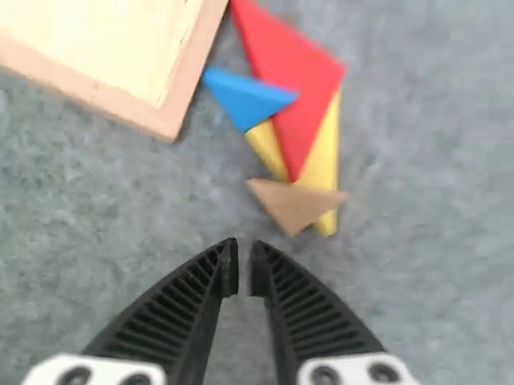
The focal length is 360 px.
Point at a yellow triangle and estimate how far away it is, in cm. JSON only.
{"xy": [324, 160], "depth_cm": 18.8}
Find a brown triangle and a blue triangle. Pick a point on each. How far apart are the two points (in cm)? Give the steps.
Brown triangle: at (292, 204), depth ≈ 17.6 cm
Blue triangle: at (241, 98), depth ≈ 16.5 cm
Difference across the image ≈ 5.5 cm
Depth difference = 17.6 − 16.5 = 1.1 cm
Total distance = √(difference across the image² + depth difference²) = √(5.5² + 1.1²) = 5.6 cm
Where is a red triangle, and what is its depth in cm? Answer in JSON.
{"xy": [286, 63], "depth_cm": 17.6}
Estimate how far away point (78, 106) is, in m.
0.150
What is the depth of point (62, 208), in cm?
14.5
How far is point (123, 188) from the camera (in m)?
0.155
